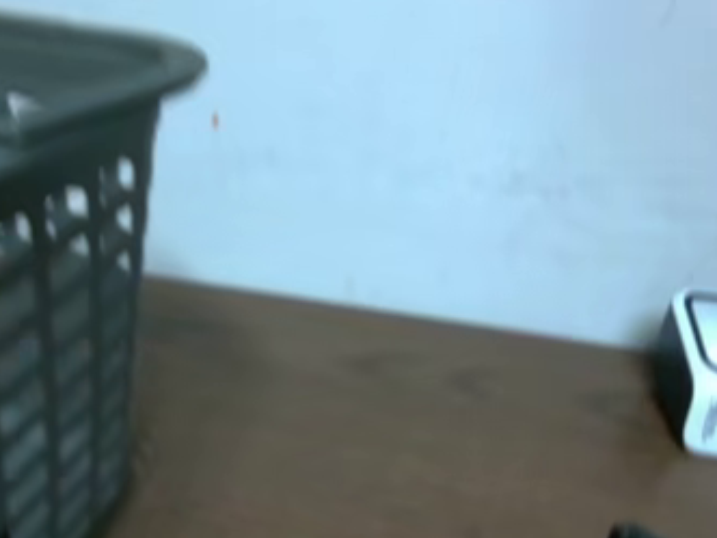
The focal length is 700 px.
depth from camera for the point at (547, 307) -> 0.672 meters.
depth from camera for the point at (87, 402) -> 0.303 meters.
depth from camera for the point at (471, 141) -> 0.610 meters.
depth from camera for the point at (441, 297) -> 0.676 meters.
depth from camera for the point at (219, 279) -> 0.685 meters.
